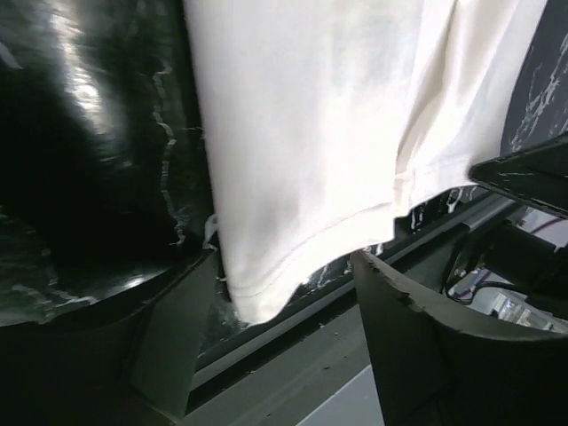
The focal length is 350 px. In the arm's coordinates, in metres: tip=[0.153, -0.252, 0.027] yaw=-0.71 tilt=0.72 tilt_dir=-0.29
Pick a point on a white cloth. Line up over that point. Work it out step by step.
White cloth: at (350, 110)
Going straight down, the gripper lands at: (260, 244)
Gap right in the image ≈ 0.054 m
Gap up in the image ≈ 0.051 m
Image right, in the arm's axes = (cos(yaw), sin(yaw)) = (cos(-0.71), sin(-0.71)) = (0.758, -0.652)
Image up, in the arm's axes = (-sin(yaw), cos(yaw)) = (0.652, 0.758)
Move = gap right × image right + gap up × image up = 0.054 × (0.758, -0.652) + 0.051 × (0.652, 0.758) = (0.074, 0.003) m
Goal = tip + move = (0.153, -0.252) + (0.074, 0.003) = (0.227, -0.249) m
Distance to move = √(0.074² + 0.003²) = 0.074 m
Lined up to begin with (within 0.02 m)? 0.074 ≥ 0.02, so no
